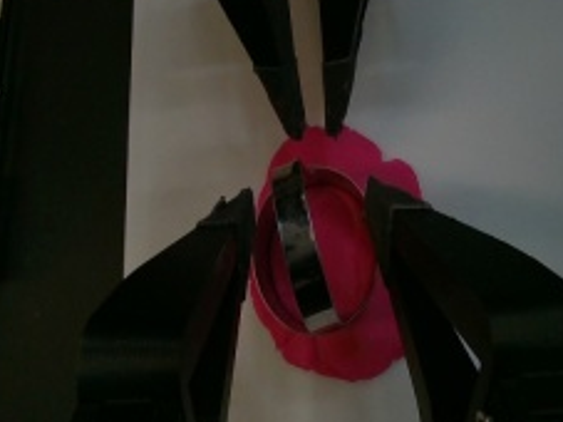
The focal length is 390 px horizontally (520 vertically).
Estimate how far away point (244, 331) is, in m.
0.204
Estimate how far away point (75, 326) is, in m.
0.223
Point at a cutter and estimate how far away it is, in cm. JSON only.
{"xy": [313, 261], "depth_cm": 13.7}
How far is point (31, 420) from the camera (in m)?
0.218
